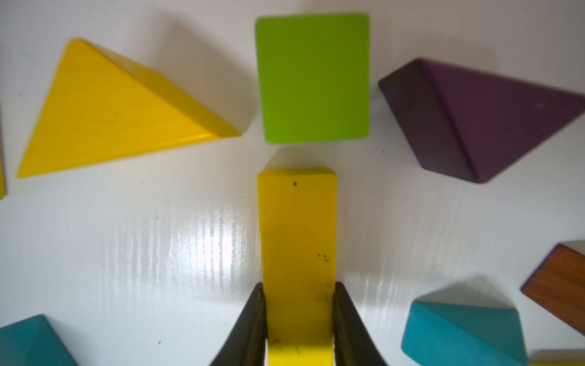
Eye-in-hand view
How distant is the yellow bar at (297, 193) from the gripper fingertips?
5.0 centimetres
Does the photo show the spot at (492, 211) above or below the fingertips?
Above
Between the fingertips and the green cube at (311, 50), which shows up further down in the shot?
The fingertips
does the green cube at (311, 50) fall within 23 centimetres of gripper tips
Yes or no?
Yes
